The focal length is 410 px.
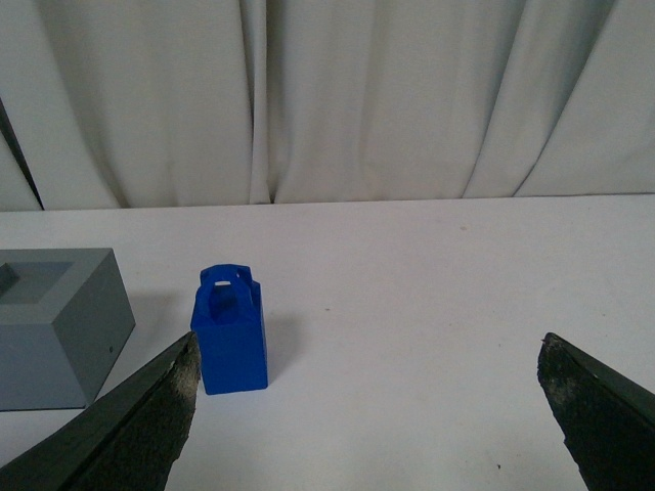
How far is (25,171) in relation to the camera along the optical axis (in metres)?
0.557

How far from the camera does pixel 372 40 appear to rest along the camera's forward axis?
0.477 m

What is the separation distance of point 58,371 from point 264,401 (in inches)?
5.56

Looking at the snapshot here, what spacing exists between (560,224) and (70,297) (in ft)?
1.886

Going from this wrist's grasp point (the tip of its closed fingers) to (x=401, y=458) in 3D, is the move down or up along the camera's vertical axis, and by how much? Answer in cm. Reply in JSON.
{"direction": "down", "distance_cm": 11.3}

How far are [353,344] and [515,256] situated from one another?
25.3cm

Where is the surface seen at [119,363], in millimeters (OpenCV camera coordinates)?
(-172, 93, 334)

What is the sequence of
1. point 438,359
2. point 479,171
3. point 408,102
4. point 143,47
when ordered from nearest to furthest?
1. point 438,359
2. point 143,47
3. point 408,102
4. point 479,171

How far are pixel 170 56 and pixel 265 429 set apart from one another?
41.4 centimetres

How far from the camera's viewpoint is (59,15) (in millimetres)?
435

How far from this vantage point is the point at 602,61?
49.6 centimetres

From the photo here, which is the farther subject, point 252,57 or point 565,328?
point 252,57

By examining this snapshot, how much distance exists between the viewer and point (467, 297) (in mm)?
420

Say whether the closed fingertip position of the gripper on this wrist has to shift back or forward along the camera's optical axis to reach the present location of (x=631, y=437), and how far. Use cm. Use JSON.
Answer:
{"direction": "back", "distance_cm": 2.8}

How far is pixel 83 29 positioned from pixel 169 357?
20.00 inches

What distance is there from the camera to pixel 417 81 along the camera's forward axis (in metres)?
0.514

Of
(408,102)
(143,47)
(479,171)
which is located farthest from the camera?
(479,171)

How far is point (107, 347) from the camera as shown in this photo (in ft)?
1.054

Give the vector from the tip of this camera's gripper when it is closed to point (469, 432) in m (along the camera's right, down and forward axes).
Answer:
(0.090, 0.103, 0.180)

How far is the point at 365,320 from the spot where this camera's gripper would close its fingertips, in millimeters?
289

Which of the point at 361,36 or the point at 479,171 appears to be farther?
the point at 479,171

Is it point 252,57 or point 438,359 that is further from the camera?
point 252,57

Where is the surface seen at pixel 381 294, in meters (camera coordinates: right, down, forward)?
(0.055, 0.045, 0.423)

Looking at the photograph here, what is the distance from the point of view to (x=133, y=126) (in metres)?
0.517

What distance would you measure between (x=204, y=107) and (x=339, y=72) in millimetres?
170

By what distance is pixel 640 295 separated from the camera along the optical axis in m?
0.424

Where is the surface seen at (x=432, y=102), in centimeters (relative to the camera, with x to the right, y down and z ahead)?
(13.7, -19.4, 53.3)
